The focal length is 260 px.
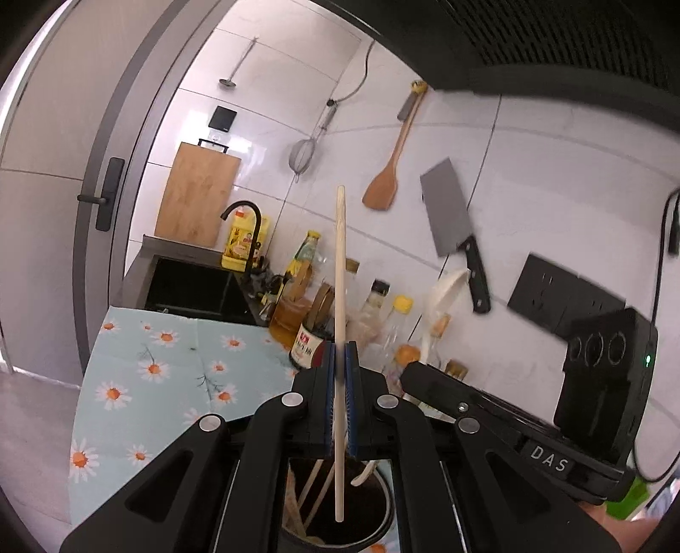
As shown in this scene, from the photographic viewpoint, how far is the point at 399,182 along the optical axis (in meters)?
0.546

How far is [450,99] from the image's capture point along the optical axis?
44.8cm

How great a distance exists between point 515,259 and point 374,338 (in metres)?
0.281

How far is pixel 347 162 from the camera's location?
2.374ft

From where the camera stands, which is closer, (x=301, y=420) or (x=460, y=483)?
(x=460, y=483)

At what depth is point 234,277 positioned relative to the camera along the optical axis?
3.035 feet

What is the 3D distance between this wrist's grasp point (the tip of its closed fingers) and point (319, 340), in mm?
397

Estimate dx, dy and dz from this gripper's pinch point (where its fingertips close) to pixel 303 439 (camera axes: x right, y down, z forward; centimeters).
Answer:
(-1.1, 1.1, -6.3)

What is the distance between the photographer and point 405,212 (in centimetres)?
52.1

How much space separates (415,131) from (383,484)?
64.6 centimetres

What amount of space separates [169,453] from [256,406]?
389 millimetres

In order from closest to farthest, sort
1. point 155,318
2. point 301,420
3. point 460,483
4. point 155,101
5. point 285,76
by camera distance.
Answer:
1. point 460,483
2. point 301,420
3. point 155,318
4. point 155,101
5. point 285,76

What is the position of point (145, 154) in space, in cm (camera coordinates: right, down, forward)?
(-71.3, -47.3, 67.1)

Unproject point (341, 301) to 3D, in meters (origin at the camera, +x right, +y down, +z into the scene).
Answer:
(0.000, 0.009, 0.133)

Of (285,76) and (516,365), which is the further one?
(285,76)

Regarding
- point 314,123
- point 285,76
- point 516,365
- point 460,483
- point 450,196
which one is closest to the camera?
point 460,483

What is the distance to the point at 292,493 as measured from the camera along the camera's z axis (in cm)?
16.4

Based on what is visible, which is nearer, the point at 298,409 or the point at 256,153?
the point at 298,409

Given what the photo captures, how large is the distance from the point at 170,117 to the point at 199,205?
375 millimetres

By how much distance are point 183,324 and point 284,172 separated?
73.6 centimetres

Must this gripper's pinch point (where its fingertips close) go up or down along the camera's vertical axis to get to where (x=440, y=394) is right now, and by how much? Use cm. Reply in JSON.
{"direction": "down", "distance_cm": 2.3}

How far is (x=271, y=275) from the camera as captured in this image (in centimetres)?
91.9

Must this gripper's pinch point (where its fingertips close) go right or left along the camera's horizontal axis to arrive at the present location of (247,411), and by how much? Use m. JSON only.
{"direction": "left", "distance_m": 0.152}

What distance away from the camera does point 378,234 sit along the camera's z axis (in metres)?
0.576

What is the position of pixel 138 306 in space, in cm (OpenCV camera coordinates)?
(-47.7, 5.1, 48.1)

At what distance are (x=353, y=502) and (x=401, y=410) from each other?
0.176m

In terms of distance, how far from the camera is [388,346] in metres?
0.440
